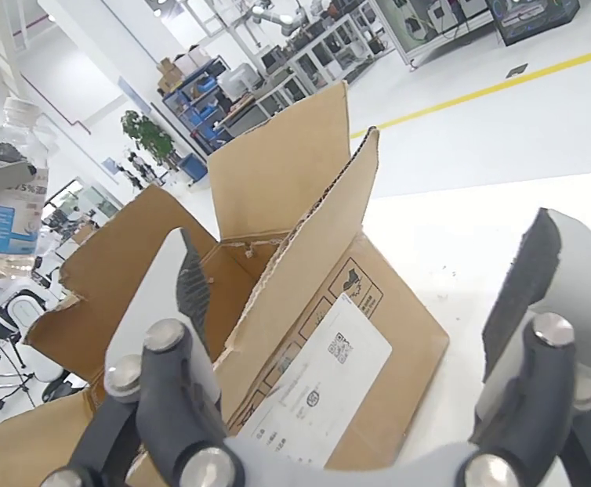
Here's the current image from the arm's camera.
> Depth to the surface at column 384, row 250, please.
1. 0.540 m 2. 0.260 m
1
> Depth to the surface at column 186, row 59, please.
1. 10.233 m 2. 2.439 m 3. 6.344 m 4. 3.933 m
3
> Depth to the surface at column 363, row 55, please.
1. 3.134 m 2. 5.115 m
2
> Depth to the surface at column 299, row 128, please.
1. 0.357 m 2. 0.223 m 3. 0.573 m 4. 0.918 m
1
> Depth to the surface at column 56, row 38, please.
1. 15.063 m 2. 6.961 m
2
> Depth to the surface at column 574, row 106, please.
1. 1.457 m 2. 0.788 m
1
